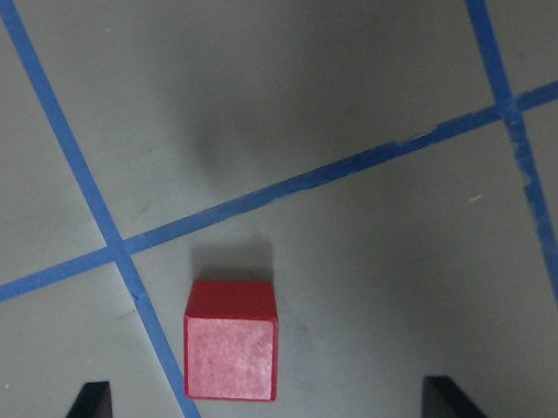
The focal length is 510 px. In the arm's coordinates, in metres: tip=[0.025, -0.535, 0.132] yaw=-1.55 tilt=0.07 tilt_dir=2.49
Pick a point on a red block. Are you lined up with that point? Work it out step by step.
Red block: at (232, 326)
Going straight down, the gripper lands at: (257, 260)
Offset right in the picture: about -0.013 m
Offset up in the picture: about -0.022 m
Picture right, in the arm's axes = (cos(yaw), sin(yaw)) = (cos(-1.55), sin(-1.55)) = (0.021, -1.000)
Picture up, in the arm's axes = (-sin(yaw), cos(yaw)) = (1.000, 0.021)
Move = offset right * picture right + offset up * picture up = -0.013 * (0.021, -1.000) + (-0.022) * (1.000, 0.021) = (-0.022, 0.013) m
New position = tip + move = (0.025, -0.535) + (-0.022, 0.013) = (0.003, -0.522) m
Length of the move = sqrt((-0.022)^2 + 0.013^2) = 0.026 m
Lined up (within 0.02 m)? 0.026 >= 0.02, so no
